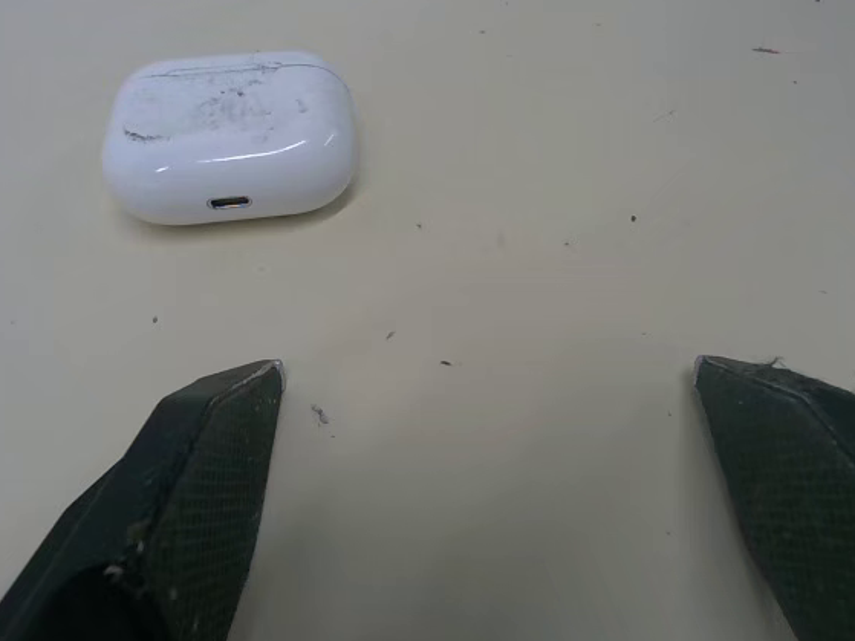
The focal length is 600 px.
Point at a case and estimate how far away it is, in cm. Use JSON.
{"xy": [231, 135], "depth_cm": 11.1}
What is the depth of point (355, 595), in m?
0.087
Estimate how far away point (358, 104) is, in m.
0.145
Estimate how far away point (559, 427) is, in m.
0.101
